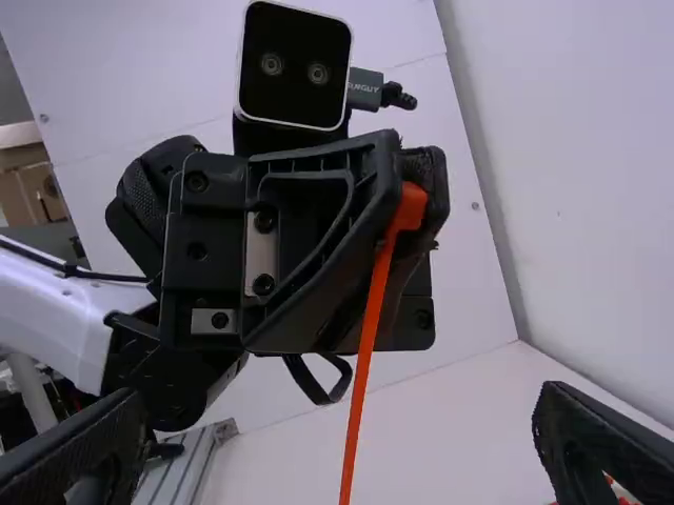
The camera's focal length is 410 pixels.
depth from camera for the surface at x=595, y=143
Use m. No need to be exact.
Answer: 0.54 meters
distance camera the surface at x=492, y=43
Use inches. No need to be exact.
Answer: 27 inches
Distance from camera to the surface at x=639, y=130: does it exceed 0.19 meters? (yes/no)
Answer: Yes
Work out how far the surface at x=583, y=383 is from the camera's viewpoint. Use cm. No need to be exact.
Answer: 66 centimeters
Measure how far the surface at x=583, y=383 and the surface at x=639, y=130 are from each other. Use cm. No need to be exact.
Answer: 41 centimeters
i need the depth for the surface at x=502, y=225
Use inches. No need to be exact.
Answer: 33 inches
